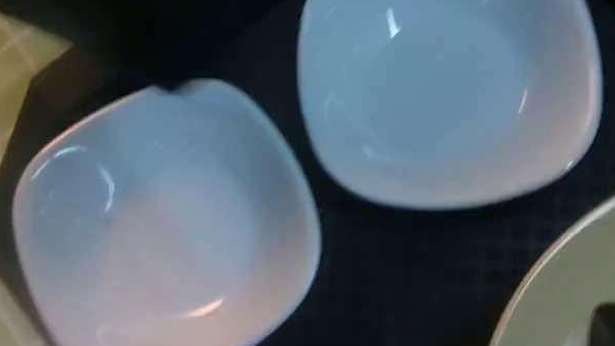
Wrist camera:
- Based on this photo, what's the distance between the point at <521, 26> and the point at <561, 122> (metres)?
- About 0.051 metres.
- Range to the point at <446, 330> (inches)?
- Looks like 15.8 inches.
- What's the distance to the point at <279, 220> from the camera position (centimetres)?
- I'd say 40.9 centimetres.
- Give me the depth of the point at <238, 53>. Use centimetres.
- 46.1 centimetres.
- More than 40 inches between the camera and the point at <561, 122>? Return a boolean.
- False
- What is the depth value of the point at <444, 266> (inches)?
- Somewhere near 16.1 inches.
